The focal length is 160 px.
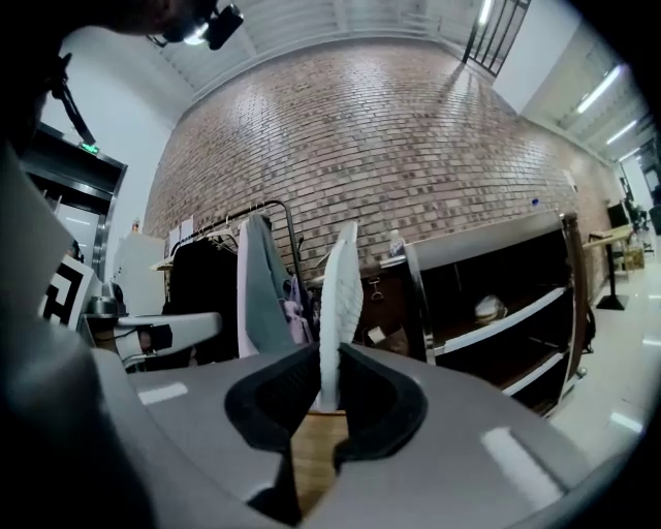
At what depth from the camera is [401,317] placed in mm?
400

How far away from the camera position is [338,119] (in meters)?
1.012

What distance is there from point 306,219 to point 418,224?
676 millimetres

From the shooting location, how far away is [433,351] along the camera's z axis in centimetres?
33.8

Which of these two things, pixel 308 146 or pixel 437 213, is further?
pixel 308 146

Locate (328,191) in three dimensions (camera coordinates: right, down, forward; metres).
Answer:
(-0.017, -0.462, 0.940)

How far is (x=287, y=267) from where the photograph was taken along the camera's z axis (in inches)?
36.62

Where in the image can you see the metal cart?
(518, 313)

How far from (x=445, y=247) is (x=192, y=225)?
5.841 feet

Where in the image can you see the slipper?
[340,311]

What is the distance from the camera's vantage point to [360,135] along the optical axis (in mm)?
956

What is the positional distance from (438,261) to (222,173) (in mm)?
1713

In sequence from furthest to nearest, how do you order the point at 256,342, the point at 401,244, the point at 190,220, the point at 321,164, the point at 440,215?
the point at 190,220, the point at 321,164, the point at 440,215, the point at 401,244, the point at 256,342

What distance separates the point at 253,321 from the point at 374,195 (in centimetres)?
89.9

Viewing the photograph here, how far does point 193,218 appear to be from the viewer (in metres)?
1.141

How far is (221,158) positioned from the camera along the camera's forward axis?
117.8 cm

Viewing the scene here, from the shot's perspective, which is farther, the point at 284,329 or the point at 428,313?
the point at 284,329

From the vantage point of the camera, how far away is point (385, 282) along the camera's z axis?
1.360 ft

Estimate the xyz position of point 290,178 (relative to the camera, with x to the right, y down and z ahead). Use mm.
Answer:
(-288, -606, 1001)
